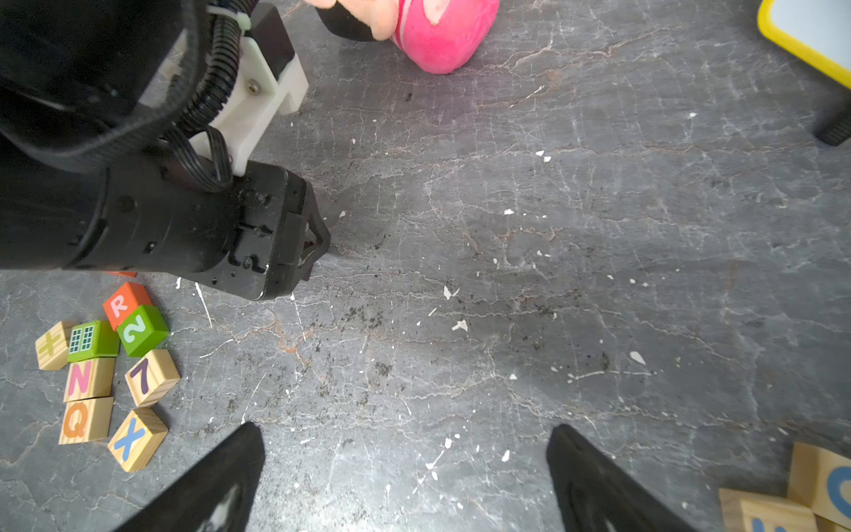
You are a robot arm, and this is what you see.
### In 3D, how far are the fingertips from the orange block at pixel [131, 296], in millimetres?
approx. 296 mm

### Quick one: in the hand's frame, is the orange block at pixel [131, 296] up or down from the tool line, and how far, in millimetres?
down by 51 mm

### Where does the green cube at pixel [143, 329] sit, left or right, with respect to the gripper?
left

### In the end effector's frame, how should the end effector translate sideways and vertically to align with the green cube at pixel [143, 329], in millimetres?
left by 224 mm, down by 68 mm

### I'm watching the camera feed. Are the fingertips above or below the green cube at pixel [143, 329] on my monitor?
below

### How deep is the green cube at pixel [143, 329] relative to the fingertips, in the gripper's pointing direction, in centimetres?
approx. 13.6 cm

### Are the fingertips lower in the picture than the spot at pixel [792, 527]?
no

